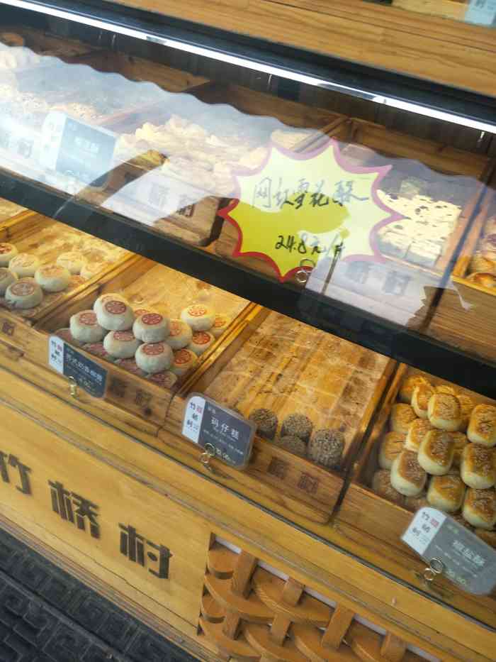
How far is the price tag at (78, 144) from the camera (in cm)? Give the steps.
Edge pixels: (41, 135), (113, 164)
Actual size ≈ 9.8 cm
Apparent size = √((113 − 41)² + (164 − 135)²) = 78 px
Focal length ≈ 460 px
Distance = focal length × actual size ÷ apparent size = 460 × 9.8 ÷ 78 = 57.8 cm
